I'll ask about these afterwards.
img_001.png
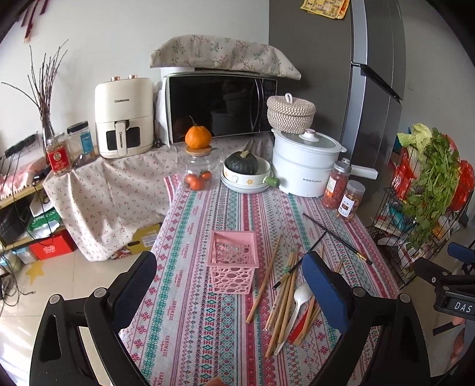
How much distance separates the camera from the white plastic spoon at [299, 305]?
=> 287 mm
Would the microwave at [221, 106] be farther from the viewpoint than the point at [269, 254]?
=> yep
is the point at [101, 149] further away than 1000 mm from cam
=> nope
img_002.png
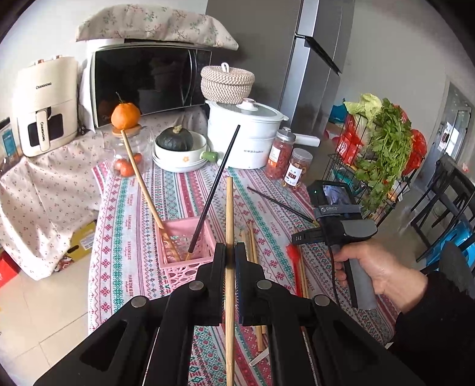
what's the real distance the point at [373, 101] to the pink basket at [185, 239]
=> 603 mm
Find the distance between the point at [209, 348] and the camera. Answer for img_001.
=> 218 mm
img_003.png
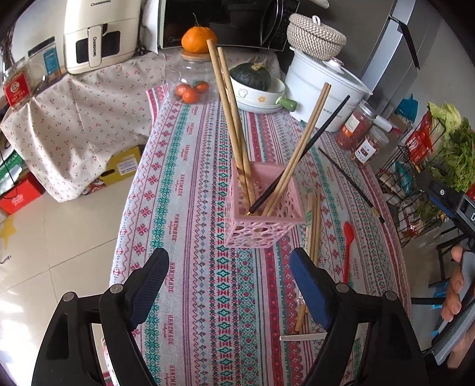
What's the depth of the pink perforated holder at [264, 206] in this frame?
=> 238 mm
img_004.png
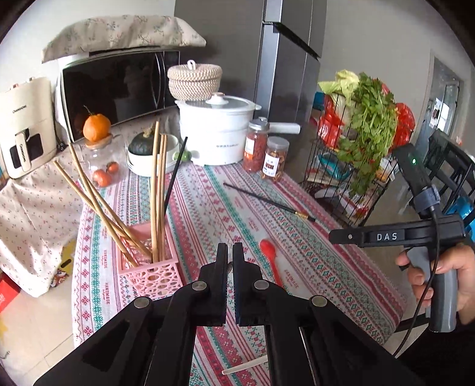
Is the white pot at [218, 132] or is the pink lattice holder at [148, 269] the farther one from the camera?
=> the white pot
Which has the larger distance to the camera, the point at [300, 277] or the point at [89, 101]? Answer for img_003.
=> the point at [89, 101]
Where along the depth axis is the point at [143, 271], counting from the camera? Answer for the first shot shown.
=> 86 mm
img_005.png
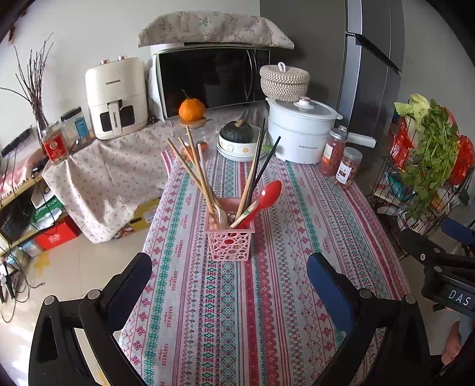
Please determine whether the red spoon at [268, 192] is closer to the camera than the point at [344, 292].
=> nope
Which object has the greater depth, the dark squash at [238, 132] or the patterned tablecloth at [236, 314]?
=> the dark squash
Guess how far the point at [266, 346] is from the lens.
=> 216 mm
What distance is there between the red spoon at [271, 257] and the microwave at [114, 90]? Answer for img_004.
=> 658 mm
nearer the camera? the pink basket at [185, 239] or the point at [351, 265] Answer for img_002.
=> the point at [351, 265]
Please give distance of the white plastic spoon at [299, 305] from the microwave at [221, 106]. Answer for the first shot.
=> 670 mm
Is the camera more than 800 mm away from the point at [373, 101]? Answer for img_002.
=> nope
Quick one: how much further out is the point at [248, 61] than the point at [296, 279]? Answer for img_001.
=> 229 mm
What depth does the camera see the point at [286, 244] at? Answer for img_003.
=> 277 mm
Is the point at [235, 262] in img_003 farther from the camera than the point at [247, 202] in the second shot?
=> nope
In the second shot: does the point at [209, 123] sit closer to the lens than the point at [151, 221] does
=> nope
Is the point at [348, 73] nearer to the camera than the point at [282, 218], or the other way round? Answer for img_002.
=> the point at [282, 218]
